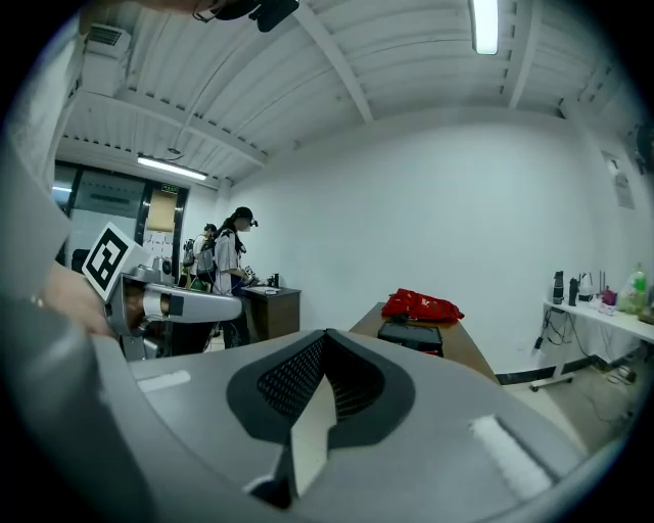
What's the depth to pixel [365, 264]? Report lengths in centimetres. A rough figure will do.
141 cm
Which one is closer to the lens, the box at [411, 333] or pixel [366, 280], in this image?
The box at [411, 333]
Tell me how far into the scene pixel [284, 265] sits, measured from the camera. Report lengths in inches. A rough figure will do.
76 in
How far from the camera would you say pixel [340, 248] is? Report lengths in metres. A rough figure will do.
1.54 m
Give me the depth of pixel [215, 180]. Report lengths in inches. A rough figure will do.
111 in
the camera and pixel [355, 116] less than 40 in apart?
No
